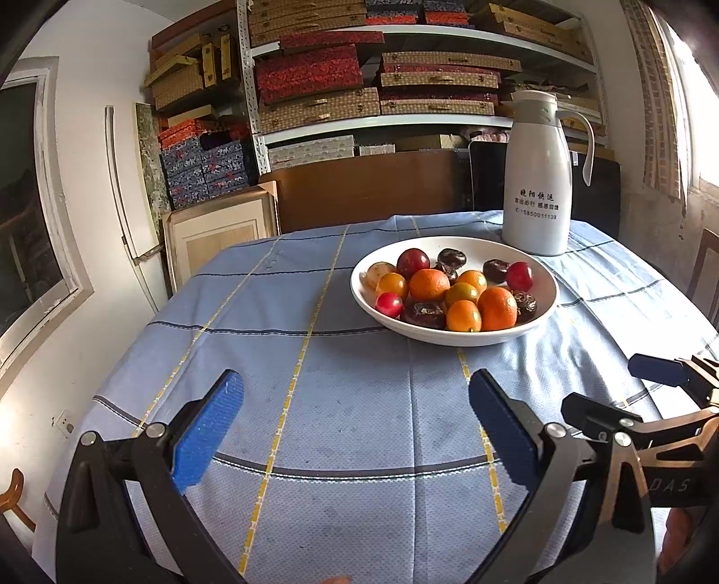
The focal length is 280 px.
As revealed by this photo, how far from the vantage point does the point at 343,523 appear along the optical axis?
130 mm

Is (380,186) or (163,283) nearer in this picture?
(380,186)

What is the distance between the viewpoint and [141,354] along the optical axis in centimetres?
29.4

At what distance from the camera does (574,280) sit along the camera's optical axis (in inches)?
12.82

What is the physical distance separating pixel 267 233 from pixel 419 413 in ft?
3.680

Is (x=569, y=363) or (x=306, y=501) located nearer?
(x=306, y=501)

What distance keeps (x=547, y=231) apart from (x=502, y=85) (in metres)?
1.198

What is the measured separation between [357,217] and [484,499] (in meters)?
1.176

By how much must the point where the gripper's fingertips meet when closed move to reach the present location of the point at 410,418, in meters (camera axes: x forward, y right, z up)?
(0.068, 0.043, -0.061)

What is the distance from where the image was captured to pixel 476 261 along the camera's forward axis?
1.300 ft

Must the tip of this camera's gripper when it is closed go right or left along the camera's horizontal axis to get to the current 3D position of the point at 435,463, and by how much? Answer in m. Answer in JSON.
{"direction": "right", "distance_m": 0.055}

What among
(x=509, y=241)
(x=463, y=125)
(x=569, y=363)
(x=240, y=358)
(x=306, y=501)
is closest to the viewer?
(x=306, y=501)

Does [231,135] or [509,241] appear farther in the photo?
[231,135]

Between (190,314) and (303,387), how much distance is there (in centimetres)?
25.7

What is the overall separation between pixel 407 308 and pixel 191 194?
57.30 inches

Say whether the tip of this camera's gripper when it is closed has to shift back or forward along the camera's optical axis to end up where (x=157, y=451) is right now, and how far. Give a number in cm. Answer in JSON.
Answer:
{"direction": "back", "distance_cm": 7.7}

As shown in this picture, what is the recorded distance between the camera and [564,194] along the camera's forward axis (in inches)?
13.89

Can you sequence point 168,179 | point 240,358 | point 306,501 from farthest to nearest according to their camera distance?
1. point 168,179
2. point 240,358
3. point 306,501

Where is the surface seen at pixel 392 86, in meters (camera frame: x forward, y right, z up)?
(0.923, 0.156, 0.894)

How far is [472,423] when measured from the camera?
7.15 inches

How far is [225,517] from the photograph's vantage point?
0.130m

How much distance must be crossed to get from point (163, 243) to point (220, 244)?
41.3cm

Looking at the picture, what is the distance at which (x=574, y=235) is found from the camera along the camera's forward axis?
46.1 cm

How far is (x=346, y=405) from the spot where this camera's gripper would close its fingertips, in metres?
0.104

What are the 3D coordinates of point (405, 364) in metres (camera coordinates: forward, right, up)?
(0.250, 0.047, -0.064)

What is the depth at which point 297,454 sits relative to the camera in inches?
7.08

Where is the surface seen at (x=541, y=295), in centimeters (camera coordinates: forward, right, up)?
(27.6, 22.1, 0.0)
